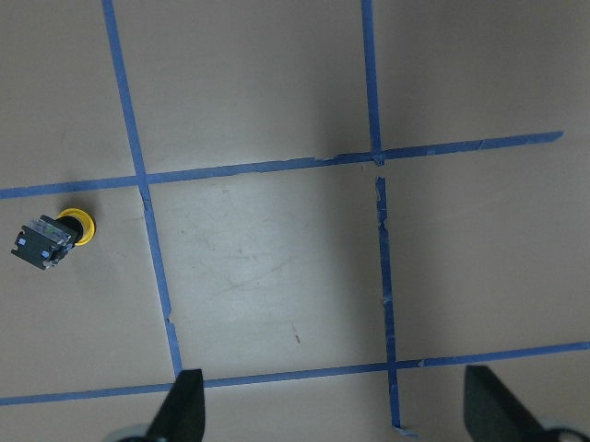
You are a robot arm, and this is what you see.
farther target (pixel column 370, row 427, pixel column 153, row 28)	Pixel column 370, row 427
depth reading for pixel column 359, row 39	15.9 inches
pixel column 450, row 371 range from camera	19.2 inches
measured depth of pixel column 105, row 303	18.3 inches
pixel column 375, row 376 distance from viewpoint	19.3 inches
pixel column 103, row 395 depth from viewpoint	19.4 inches
